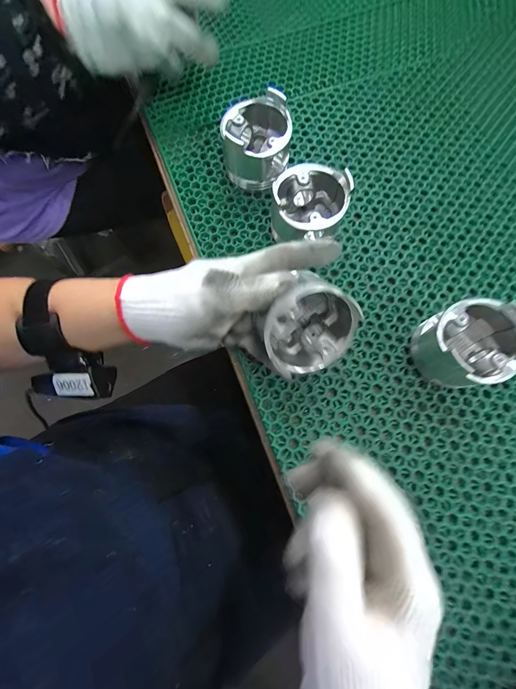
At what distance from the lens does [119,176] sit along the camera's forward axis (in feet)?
1.892

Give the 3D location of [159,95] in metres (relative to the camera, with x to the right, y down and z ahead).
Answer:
(-0.120, -0.301, 0.353)

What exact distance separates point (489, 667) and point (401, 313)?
294 millimetres

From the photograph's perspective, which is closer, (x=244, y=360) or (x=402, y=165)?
(x=244, y=360)

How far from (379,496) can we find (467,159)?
39.2cm

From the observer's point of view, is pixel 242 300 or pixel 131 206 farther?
pixel 131 206

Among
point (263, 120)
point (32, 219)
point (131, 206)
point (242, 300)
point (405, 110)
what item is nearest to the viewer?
point (242, 300)

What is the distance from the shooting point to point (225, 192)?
32.6cm

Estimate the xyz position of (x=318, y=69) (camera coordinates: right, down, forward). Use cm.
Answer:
(7.5, -34.3, 36.3)

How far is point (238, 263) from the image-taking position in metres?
0.223

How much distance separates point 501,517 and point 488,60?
0.523 m

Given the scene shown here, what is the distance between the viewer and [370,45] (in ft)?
1.224

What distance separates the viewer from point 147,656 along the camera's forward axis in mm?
177

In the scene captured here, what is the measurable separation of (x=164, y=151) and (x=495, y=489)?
0.483 meters

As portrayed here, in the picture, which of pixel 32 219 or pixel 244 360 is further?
pixel 32 219

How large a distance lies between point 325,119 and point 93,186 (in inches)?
18.42

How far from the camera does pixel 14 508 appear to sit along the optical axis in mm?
165

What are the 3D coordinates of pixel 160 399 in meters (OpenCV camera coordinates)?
(-0.152, 0.086, 0.453)

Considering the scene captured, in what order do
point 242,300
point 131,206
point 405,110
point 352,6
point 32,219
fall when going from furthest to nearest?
point 131,206
point 32,219
point 352,6
point 405,110
point 242,300

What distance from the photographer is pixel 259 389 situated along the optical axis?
0.913 ft

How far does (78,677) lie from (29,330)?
222 millimetres

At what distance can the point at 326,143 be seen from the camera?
0.340 m

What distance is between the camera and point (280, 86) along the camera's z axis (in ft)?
1.180
